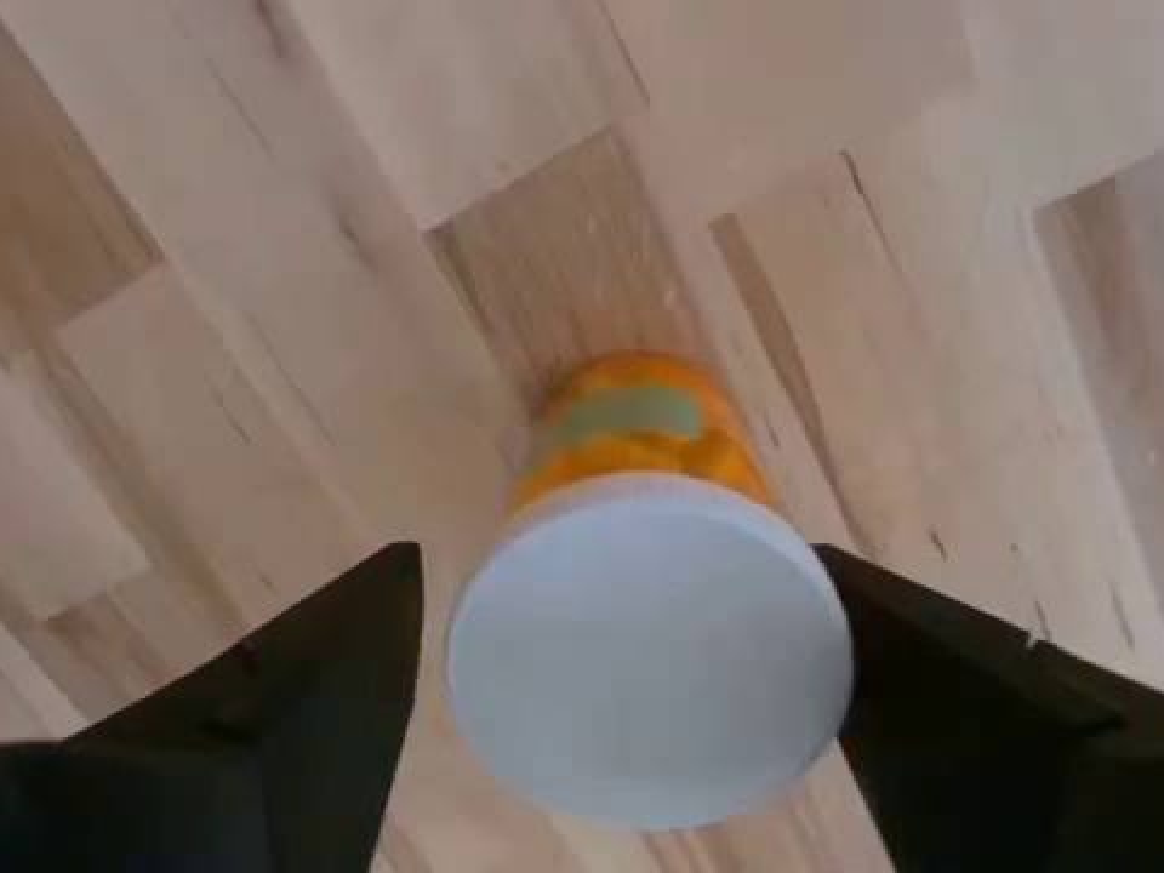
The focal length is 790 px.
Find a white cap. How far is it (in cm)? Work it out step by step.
Pixel: (648, 641)
Endpoints: (459, 601), (844, 701)
Apparent size = √((844 − 459)² + (701 − 601)²) = 398 px
Real size ≈ 4.4 cm
Distance from the camera = focal length × real size ÷ apparent size = 790 × 4.4 ÷ 398 = 8.7 cm
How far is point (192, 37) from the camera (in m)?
0.127
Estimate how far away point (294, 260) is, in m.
0.139
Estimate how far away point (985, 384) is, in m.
0.136
